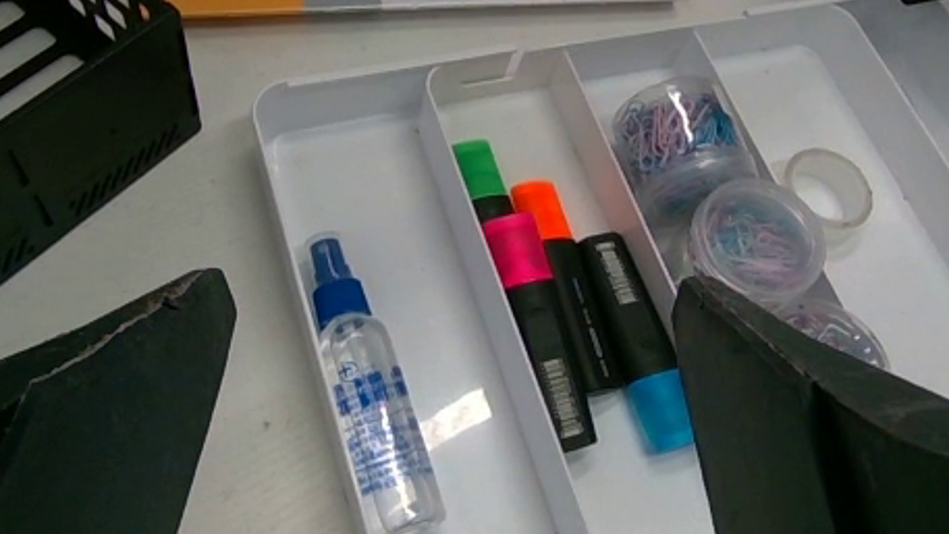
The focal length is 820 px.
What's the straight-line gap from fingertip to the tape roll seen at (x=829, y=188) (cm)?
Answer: 36.6 cm
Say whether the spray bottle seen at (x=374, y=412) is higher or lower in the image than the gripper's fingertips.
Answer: lower
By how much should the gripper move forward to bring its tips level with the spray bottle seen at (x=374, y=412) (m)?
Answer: 0.059 m
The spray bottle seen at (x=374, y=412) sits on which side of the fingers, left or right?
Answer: left
